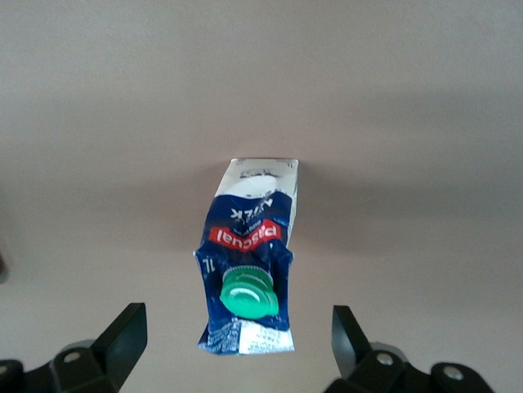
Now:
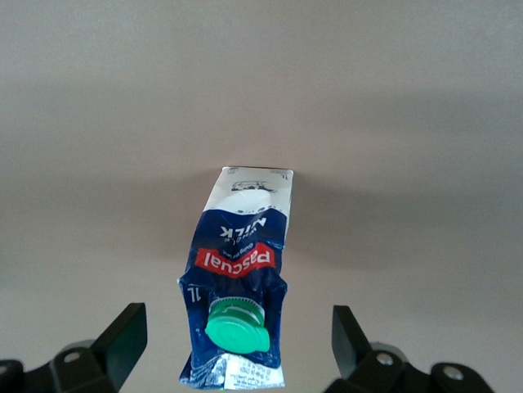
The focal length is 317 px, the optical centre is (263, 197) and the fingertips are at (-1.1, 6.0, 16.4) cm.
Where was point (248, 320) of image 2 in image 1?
[258, 286]
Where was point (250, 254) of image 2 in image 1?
[258, 229]
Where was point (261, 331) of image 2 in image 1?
[271, 296]
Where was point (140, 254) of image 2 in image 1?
[155, 246]
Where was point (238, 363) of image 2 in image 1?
[250, 329]
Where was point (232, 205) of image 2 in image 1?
[241, 190]
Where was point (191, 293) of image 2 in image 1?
[206, 264]
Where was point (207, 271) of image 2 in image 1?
[219, 245]
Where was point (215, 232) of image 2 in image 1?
[226, 214]
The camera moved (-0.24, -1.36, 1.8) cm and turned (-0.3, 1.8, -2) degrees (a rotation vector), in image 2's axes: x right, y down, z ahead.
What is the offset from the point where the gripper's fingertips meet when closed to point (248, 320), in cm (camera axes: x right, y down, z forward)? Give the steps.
Same point in image 1: (258, 286)
Lens distortion: small
Without the rotation = (258, 286) rotated by (0.3, -1.8, 2) degrees = (245, 284)
Disparity in y = 284 − 320 = -36 px
Pixels from centre = 284 − 197 = 87 px
Depth = (focal length × move down − pixels from centre × move ahead) ÷ disparity = (317 × (-1.36) − 87 × 1.8) ÷ (-36) = (-431.12 − 156.6) ÷ (-36) = -587.72 ÷ (-36) = 16.3 cm
Right of the camera = (x − centre x) × depth ÷ focal length = (248 − 263) × 16.3 ÷ 317 = -0.8 cm
Down from the camera = (y − centre y) × depth ÷ focal length = (320 − 197) × 16.3 ÷ 317 = 6.3 cm
Offset = (right, down, depth) − fingertips = (-0.8, 6.3, 16.3) − (-1.1, 6.0, 16.4) = (0.3, 0.3, -0.1) cm
Would closing now pinch that exact spot? yes
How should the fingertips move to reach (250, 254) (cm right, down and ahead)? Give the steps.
Same point in image 1: (258, 229)
Lens distortion: small
Without the rotation = (258, 229) rotated by (0.3, -1.8, 2) degrees = (247, 227)
Disparity in y = 227 − 254 = -27 px
Pixels from centre = 227 − 197 = 30 px
Depth = (focal length × move down − pixels from centre × move ahead) ÷ disparity = (317 × (-1.36) − 30 × 1.8) ÷ (-27) = (-431.12 − 54) ÷ (-27) = -485.12 ÷ (-27) = 18.0 cm
Right of the camera = (x − centre x) × depth ÷ focal length = (250 − 263) × 18.0 ÷ 317 = -0.7 cm
Down from the camera = (y − centre y) × depth ÷ focal length = (254 − 197) × 18.0 ÷ 317 = 3.2 cm
Offset = (right, down, depth) − fingertips = (-0.7, 3.2, 18.0) − (-1.1, 6.0, 16.4) = (0.4, -2.8, 1.6) cm
Would closing now pinch that exact spot? no
